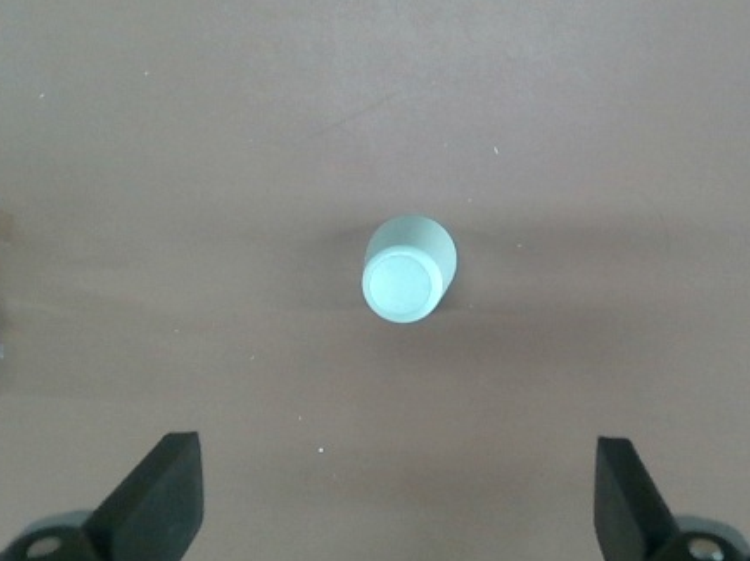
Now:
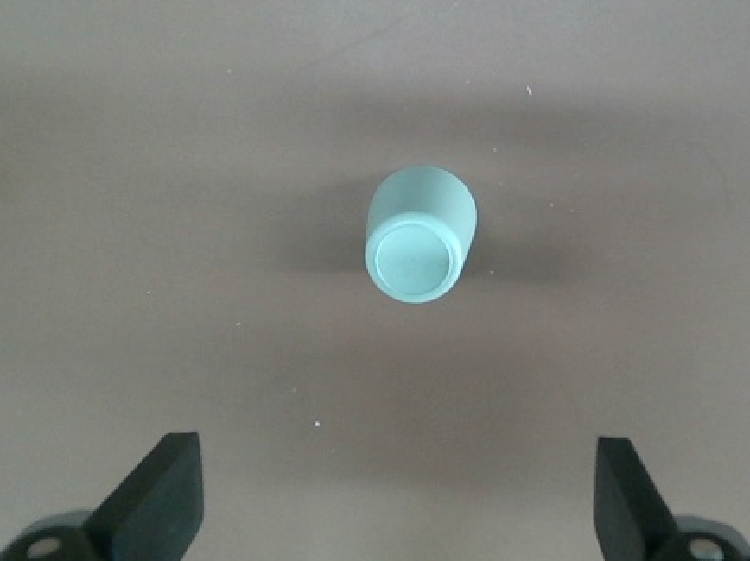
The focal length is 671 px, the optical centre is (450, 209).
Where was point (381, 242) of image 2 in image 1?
[374, 271]
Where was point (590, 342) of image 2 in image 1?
[559, 367]
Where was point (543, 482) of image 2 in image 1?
[525, 501]
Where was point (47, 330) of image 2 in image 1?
[86, 367]
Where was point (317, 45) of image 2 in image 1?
[322, 118]
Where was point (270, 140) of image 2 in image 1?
[283, 197]
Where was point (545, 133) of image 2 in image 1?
[511, 185]
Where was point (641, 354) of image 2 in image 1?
[605, 377]
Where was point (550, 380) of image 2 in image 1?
[526, 403]
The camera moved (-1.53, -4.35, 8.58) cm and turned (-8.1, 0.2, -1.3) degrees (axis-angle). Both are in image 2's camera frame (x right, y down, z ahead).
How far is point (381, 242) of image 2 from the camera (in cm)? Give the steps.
In image 1: (374, 271)
Lens distortion: small
With the camera's turn undone = (374, 271) rotated by (8.1, -0.2, 1.3) degrees = (372, 174)
Disparity in y = 174 - 242 = -68 px
Pixels from centre = 174 - 209 = -35 px
Depth = (focal length · move down - pixels from centre · move ahead) / disparity = (671 · (-4.35) - (-35) · 8.58) / (-68) = (-2918.85 - (-300.3)) / (-68) = -2618.55 / (-68) = 38.5 cm
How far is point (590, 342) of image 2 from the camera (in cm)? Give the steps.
In image 1: (559, 367)
Lens distortion: small
With the camera's turn undone = (559, 367) rotated by (8.1, -0.2, 1.3) degrees = (552, 272)
Disparity in y = 272 - 342 = -70 px
Pixels from centre = 272 - 209 = 63 px
Depth = (focal length · move down - pixels from centre · move ahead) / disparity = (671 · (-4.35) - 63 · 8.58) / (-70) = (-2918.85 - 540.54) / (-70) = -3459.39 / (-70) = 49.4 cm
